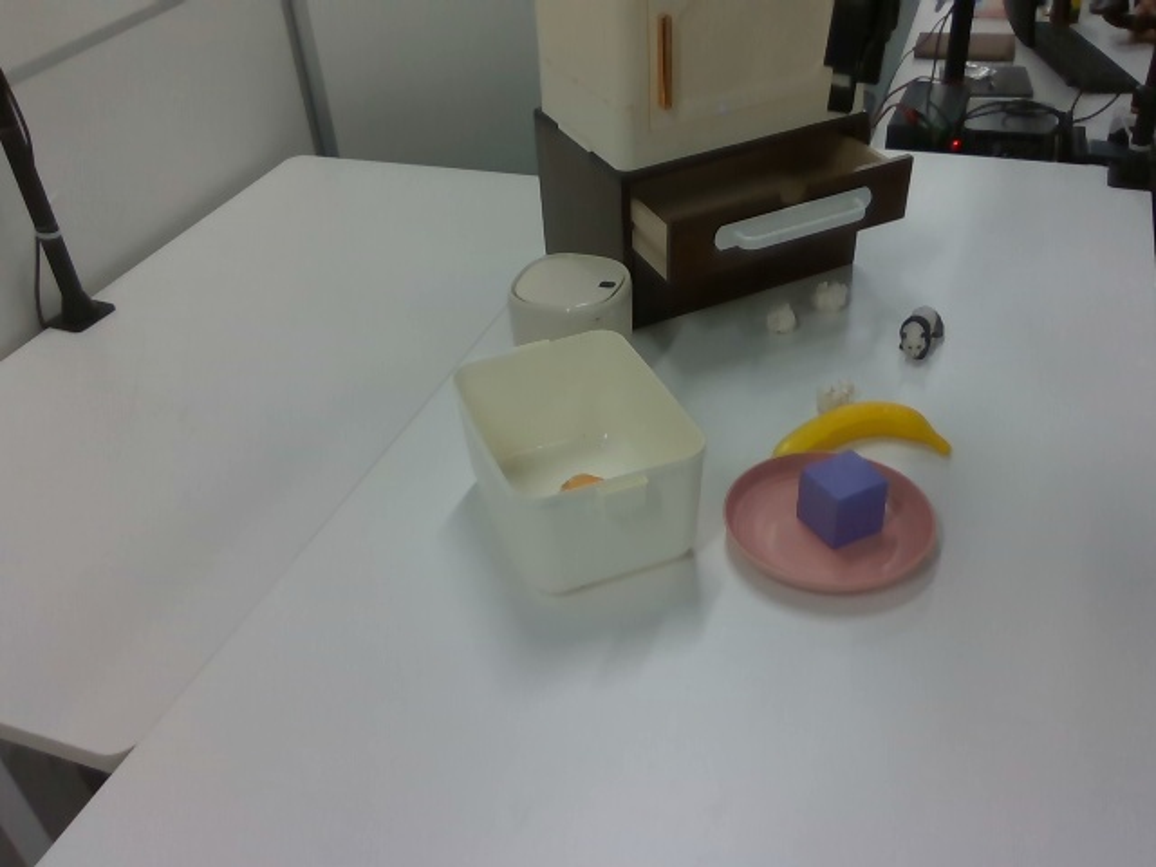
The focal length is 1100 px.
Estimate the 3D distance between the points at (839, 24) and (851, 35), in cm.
1.4
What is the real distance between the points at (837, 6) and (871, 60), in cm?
13.5
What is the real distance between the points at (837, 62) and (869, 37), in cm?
4.1
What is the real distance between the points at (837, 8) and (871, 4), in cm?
3.8
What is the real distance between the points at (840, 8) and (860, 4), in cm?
1.7
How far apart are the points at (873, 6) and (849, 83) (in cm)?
6.5
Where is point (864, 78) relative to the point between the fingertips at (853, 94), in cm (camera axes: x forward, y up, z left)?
3.1, 2.5, -1.8
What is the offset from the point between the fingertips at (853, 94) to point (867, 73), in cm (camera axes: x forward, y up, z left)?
2.6, 2.9, -2.0
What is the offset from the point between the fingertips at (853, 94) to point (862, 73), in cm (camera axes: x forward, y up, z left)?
2.9, 3.0, -1.6
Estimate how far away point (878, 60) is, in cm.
104.0
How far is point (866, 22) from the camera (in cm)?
95.5
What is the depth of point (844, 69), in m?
0.945
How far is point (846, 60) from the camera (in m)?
0.940
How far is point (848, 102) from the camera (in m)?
0.980
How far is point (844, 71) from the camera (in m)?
0.956
